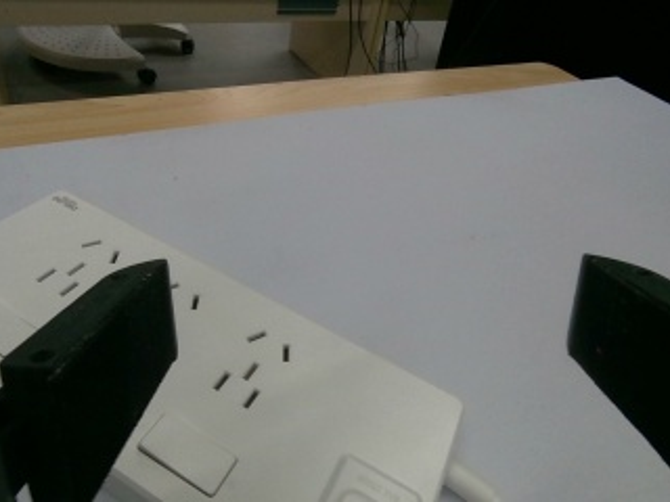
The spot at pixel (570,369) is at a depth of 22.8 cm.
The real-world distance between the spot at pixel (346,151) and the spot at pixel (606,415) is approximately 23.1 cm.
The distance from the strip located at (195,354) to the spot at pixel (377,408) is 7.1 cm.
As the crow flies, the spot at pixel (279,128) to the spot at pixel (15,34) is 188.6 cm.
